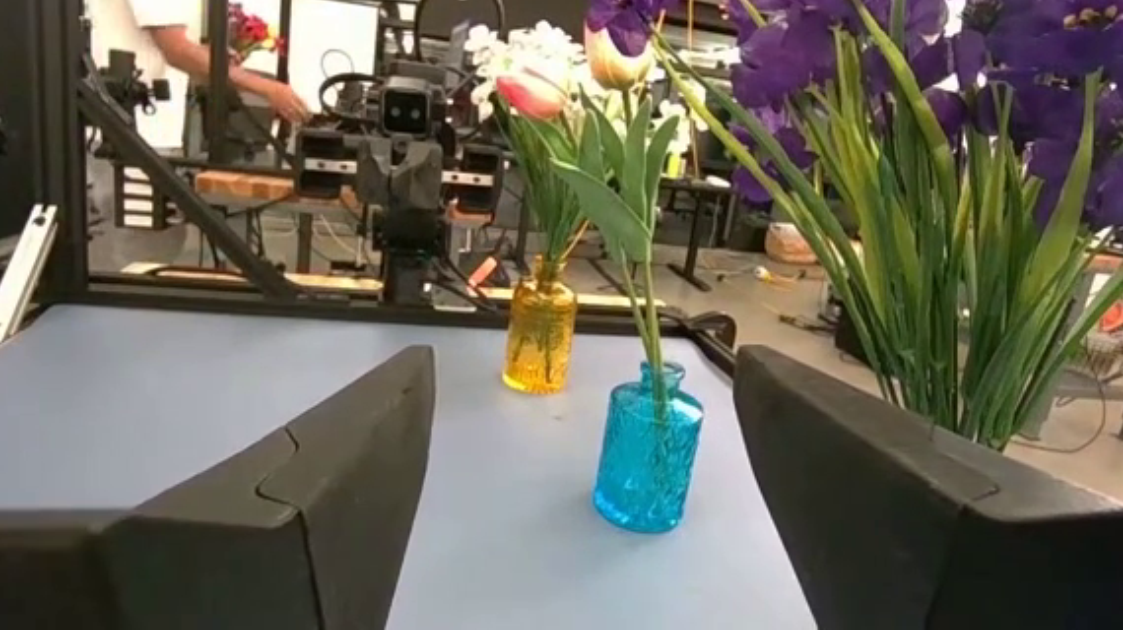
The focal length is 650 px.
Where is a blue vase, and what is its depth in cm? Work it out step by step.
Location: (651, 432)
Edges: (605, 438), (694, 454)
Span in the image = √((694 − 605)² + (454 − 438)²) = 90 px
Physical span ≈ 5.9 cm
Distance from the camera = focal length × physical span / span in the image = 650 × 5.9 / 90 = 42.6 cm
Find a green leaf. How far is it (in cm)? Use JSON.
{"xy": [607, 209], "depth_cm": 35.6}
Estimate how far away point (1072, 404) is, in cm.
307.5
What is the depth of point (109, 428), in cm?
46.2
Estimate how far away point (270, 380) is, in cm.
56.9
